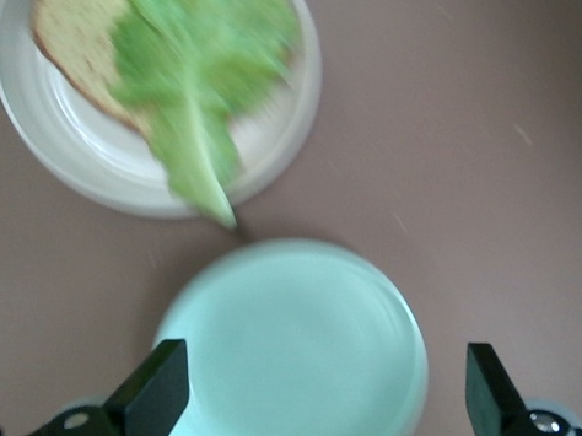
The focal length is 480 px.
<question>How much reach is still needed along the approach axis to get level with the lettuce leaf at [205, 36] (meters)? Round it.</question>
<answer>roughly 0.14 meters</answer>
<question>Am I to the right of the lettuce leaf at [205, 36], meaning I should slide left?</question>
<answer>yes</answer>
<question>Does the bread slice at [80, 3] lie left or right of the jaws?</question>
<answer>left</answer>
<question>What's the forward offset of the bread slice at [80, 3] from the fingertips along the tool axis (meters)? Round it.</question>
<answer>roughly 0.15 meters</answer>
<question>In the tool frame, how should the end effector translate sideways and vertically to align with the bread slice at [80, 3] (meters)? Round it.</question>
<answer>left: 0.16 meters and up: 0.15 meters</answer>
